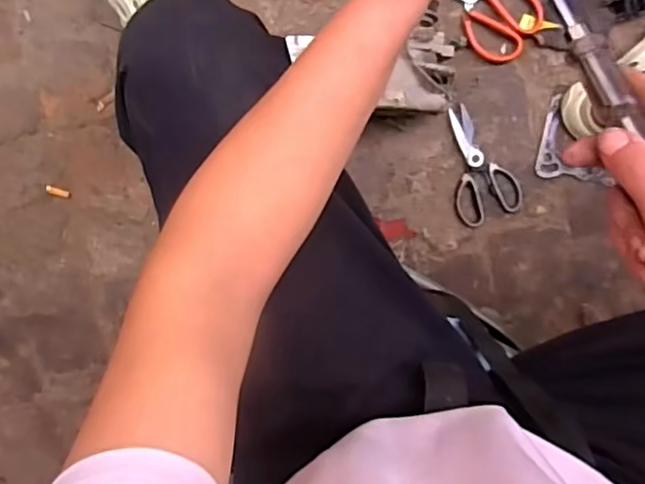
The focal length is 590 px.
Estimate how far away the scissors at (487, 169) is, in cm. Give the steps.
Edge pixels: (462, 103), (471, 229)
True span across the line of sight ≈ 18.6 cm
Span in the image = √((471 - 462)² + (229 - 103)²) = 126 px
Depth = focal length × true span / span in the image = 590 × 18.6 / 126 = 87.1 cm
